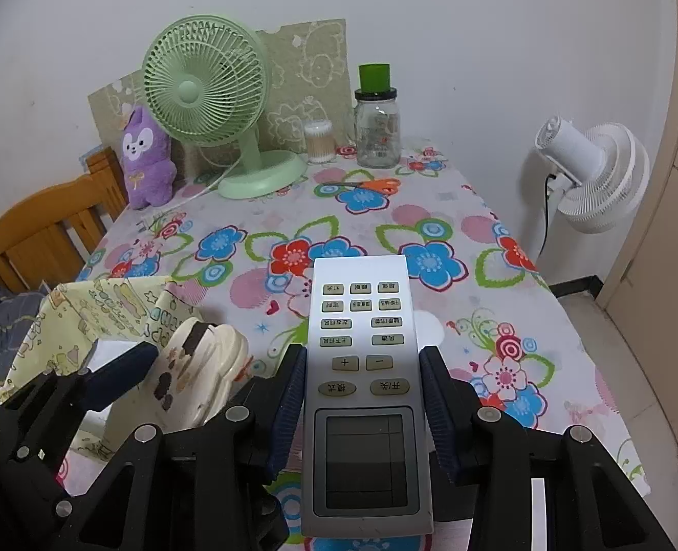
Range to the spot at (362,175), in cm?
52.5 cm.
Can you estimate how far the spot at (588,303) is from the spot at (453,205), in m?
1.159 m.
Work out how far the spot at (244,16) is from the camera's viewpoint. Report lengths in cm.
43.2 cm.
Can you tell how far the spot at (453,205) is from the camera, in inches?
16.9 in.
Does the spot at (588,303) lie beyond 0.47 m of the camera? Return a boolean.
True
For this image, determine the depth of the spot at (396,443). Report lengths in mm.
94 mm.
